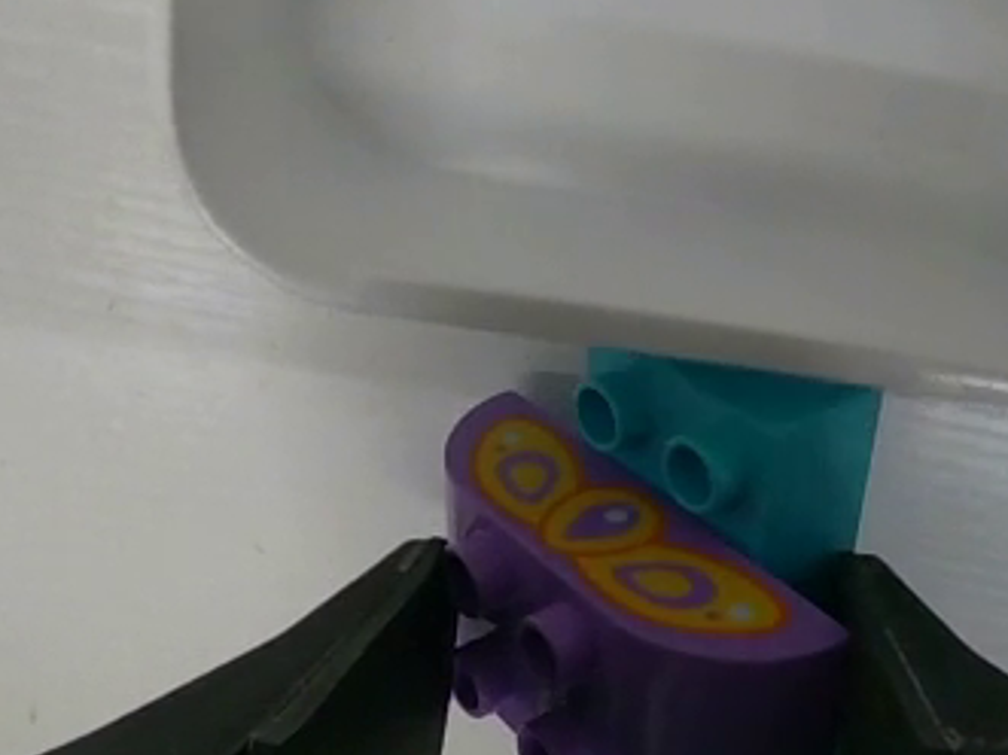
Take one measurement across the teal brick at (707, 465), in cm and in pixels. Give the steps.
Real size ≈ 3.2 cm
Endpoints: (598, 448), (866, 491)
Size in the image = sqrt((866 - 598)^2 + (491 - 448)^2) = 271 px
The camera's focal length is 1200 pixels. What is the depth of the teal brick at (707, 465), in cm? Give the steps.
Depth = focal length * real size / size in the image = 1200 * 3.2 / 271 = 14.2 cm
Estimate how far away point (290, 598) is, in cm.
19.0
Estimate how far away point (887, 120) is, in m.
0.151
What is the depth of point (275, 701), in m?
0.094
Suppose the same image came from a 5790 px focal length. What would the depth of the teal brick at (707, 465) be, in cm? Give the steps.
Depth = focal length * real size / size in the image = 5790 * 3.2 / 271 = 68.4 cm
